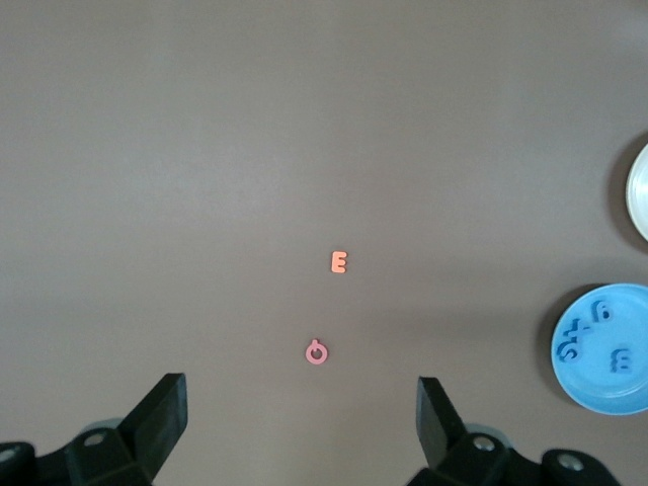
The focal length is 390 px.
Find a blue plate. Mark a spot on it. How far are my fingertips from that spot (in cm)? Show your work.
Where the fingertips would meet: at (302, 395), depth ≈ 16.4 cm
Blue plate: at (608, 397), depth ≈ 59.5 cm
Forward = object depth - fingertip depth = 59.5 - 16.4 = 43.1 cm
Right of the fingertips ≈ 44.0 cm
Down from the fingertips ≈ 16.7 cm
Straight-line distance = sqrt(forward^2 + right^2 + down^2) = sqrt(43.1^2 + 44.0^2 + 16.7^2) = 63.8 cm
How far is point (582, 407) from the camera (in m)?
0.607
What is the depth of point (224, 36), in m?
0.588
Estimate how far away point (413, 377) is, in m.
0.613
